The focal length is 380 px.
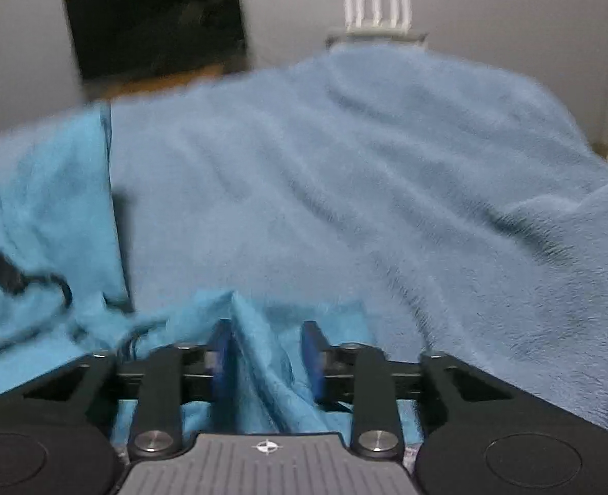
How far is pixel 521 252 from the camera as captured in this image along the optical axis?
0.261 metres

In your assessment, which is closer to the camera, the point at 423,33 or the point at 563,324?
the point at 563,324

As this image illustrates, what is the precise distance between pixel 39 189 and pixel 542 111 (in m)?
0.602

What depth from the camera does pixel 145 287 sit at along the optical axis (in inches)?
10.63

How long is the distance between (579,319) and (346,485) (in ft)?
0.737

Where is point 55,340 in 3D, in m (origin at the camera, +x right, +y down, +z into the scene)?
(-0.165, 0.064, 0.214)

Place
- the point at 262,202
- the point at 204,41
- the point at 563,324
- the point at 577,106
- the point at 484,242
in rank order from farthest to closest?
the point at 577,106 → the point at 204,41 → the point at 262,202 → the point at 484,242 → the point at 563,324

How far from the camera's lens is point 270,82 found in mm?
718

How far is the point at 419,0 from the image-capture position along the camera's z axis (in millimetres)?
1472

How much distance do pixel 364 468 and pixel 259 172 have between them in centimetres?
38.8

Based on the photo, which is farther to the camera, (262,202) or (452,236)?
(262,202)

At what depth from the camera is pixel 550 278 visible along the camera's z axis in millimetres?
231

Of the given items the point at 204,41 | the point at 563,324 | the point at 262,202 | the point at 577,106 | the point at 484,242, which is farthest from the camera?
the point at 577,106

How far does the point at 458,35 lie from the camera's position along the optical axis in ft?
5.128

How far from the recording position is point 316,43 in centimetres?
156.5

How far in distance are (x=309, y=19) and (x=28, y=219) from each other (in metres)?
1.620

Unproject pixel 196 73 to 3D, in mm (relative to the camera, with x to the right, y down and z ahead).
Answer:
(-446, -743, 1478)

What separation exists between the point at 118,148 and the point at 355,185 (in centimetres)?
37.2

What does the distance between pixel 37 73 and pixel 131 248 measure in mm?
1862

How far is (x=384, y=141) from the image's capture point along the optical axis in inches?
17.24

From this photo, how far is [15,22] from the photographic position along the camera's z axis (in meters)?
1.286

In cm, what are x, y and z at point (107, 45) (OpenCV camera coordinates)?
(-83.8, -88.1, 135.5)

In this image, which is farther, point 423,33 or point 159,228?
point 423,33
